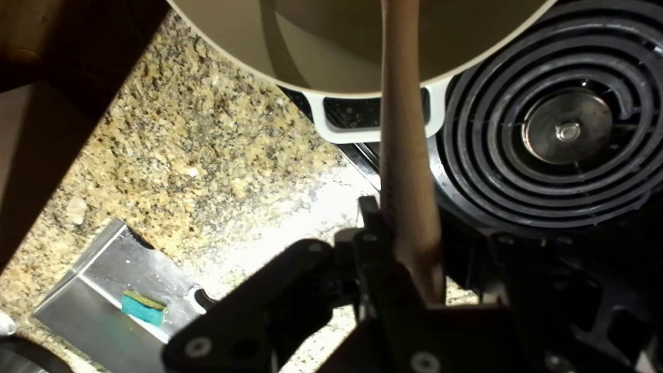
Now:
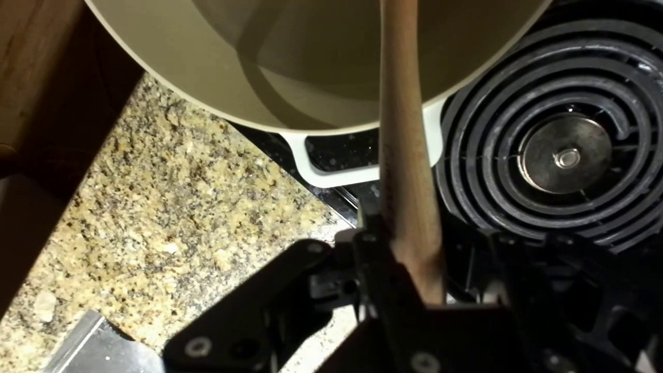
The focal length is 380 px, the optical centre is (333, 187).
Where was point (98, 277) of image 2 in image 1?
[125, 191]
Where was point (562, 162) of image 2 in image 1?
[563, 135]
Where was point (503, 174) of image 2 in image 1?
[505, 140]
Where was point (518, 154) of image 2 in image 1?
[523, 122]
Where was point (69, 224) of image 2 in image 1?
[100, 139]
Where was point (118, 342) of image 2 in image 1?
[138, 248]
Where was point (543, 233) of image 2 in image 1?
[533, 199]
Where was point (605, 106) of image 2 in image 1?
[613, 86]
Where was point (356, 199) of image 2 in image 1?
[366, 148]
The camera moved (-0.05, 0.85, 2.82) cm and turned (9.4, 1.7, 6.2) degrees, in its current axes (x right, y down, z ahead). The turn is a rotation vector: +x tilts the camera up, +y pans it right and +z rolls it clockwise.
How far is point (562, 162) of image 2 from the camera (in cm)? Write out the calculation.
Same point in image 1: (563, 135)
Lens distortion: small
With the camera's turn undone = (563, 135) rotated by (-9.4, -1.7, -6.2) degrees = (541, 175)
Shift in x = 541 - 562 = -21 px
Pixels from centre = 541 - 333 = 208 px
Depth = (focal length · move right - pixels from centre · move ahead) / shift = (380 · (-0.05) - 208 · 2.82) / (-21) = (-19 - 586.56) / (-21) = -605.56 / (-21) = 28.8 cm
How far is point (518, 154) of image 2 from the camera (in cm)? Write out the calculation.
Same point in image 1: (523, 122)
Lens distortion: small
With the camera's turn undone = (523, 122) rotated by (-9.4, -1.7, -6.2) degrees = (501, 167)
Shift in x = 501 - 518 = -17 px
Pixels from centre = 501 - 333 = 168 px
Depth = (focal length · move right - pixels from centre · move ahead) / shift = (380 · (-0.05) - 168 · 2.82) / (-17) = (-19 - 473.76) / (-17) = -492.76 / (-17) = 29.0 cm
